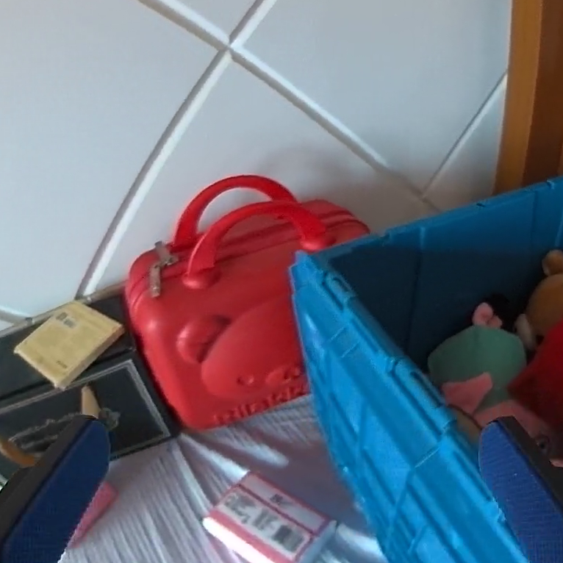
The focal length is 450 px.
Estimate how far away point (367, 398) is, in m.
0.284
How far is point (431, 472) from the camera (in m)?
0.233
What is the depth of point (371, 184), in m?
0.692
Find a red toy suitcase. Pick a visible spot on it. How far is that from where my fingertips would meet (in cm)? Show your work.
Where the fingertips would meet: pixel (295, 405), depth ≈ 13.1 cm
Red toy suitcase: pixel (208, 300), depth ≈ 46.3 cm
Forward = object depth - fingertip depth = 46.3 - 13.1 = 33.2 cm
Right of the fingertips ≈ -9.1 cm
Down from the fingertips ≈ -2.1 cm
Distance = sqrt(forward^2 + right^2 + down^2) = sqrt(33.2^2 + (-9.1)^2 + (-2.1)^2) = 34.5 cm
